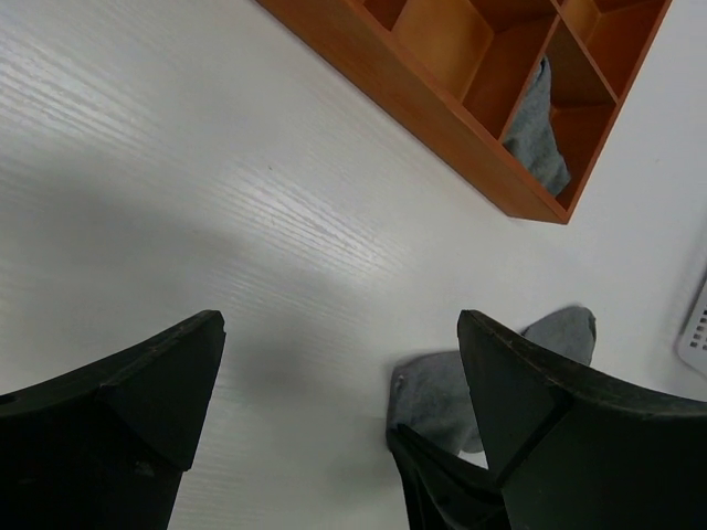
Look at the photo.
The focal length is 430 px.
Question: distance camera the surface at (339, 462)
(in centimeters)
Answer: 28.5 centimetres

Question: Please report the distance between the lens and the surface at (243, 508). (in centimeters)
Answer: 25.3 centimetres

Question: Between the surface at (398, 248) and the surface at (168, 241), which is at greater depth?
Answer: The surface at (398, 248)

